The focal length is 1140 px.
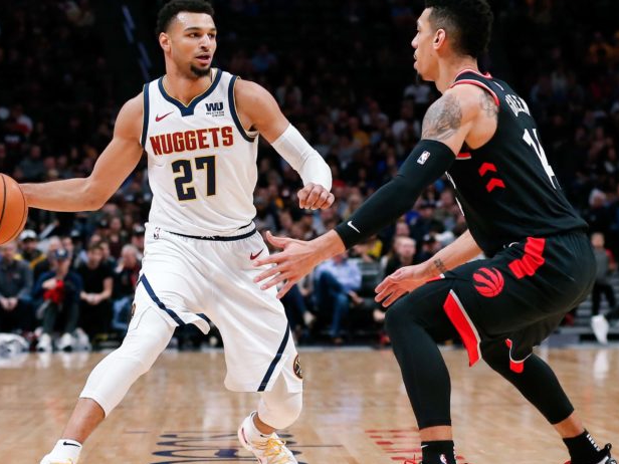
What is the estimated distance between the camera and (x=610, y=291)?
16704 millimetres

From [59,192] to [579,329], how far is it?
12330 millimetres

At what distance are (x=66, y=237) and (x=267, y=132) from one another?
11.7m

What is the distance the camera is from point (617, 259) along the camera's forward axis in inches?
701

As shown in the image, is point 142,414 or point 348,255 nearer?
point 142,414

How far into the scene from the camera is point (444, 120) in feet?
14.9

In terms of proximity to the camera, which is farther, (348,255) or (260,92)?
(348,255)

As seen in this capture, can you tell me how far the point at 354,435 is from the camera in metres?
7.20

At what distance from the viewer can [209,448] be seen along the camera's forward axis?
672 cm

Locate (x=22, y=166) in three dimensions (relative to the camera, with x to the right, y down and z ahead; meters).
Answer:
(-4.98, -1.14, 19.80)

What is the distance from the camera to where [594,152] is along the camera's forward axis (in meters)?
20.8

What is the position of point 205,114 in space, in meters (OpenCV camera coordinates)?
(-0.50, -0.56, 5.49)

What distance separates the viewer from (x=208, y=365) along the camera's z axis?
1281 cm

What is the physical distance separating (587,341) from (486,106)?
12.0m

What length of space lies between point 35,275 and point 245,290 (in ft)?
36.5

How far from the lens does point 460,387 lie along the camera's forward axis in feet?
33.5

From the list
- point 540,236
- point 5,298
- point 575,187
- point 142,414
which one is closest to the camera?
point 540,236

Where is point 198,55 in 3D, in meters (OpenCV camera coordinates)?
(-0.54, -0.85, 5.53)

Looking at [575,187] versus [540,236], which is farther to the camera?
[575,187]

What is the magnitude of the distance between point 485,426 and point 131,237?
396 inches

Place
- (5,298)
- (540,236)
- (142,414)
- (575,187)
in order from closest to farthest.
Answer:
(540,236), (142,414), (5,298), (575,187)

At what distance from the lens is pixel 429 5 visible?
4893 millimetres

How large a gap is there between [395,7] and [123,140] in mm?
20588
